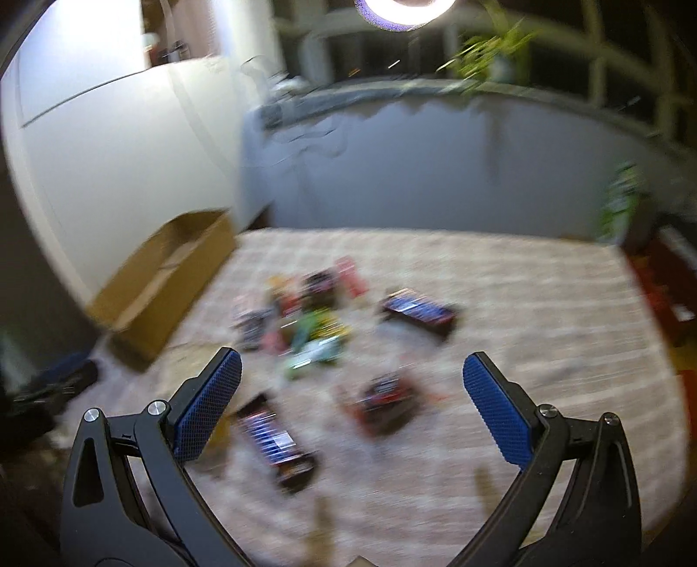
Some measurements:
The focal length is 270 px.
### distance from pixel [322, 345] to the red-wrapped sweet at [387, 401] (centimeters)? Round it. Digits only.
9

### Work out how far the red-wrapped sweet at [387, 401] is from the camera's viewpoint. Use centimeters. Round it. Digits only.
18

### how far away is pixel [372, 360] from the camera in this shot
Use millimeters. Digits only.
237

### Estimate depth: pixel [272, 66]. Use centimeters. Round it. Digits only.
73

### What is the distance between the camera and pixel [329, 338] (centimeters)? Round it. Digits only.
25

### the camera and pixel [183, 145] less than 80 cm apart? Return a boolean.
True

